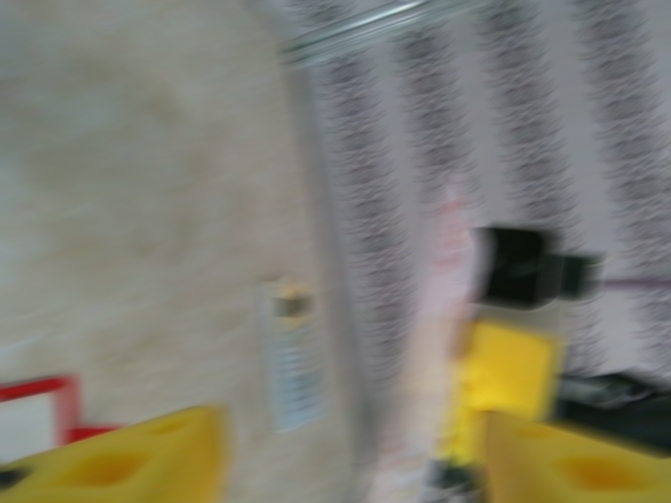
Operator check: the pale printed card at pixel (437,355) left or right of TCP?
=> Right.
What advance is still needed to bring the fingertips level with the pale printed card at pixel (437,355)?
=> Approximately 3.2 cm.
